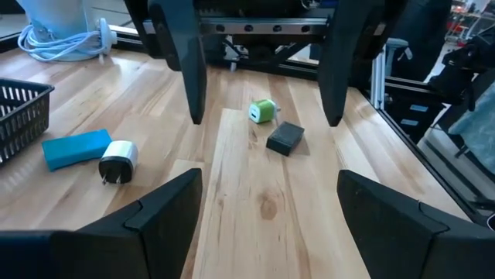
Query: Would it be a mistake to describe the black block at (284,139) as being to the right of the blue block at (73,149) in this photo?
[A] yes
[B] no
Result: [B] no
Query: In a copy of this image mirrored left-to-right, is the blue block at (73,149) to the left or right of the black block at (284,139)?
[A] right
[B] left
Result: [A] right
